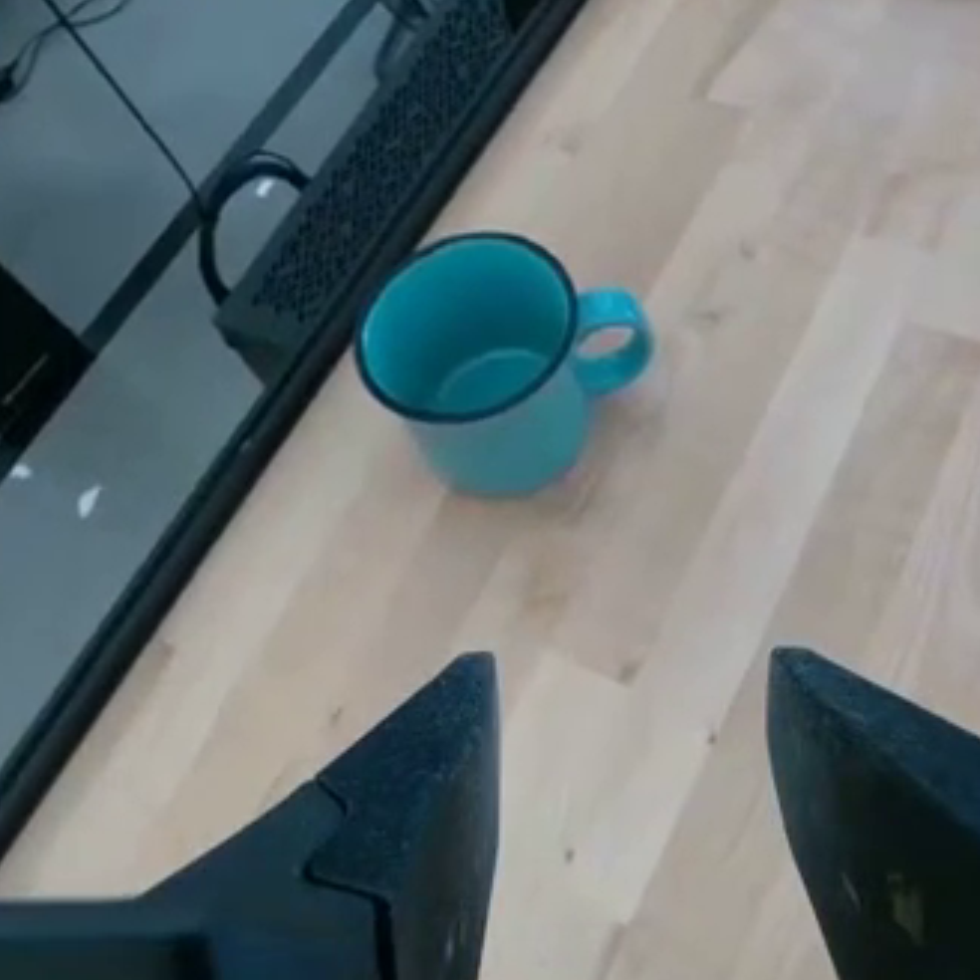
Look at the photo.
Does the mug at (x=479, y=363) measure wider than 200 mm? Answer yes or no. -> No.
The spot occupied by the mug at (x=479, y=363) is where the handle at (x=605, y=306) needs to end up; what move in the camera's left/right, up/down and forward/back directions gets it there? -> Left: 66 mm, then down: 20 mm, then forward: 56 mm.
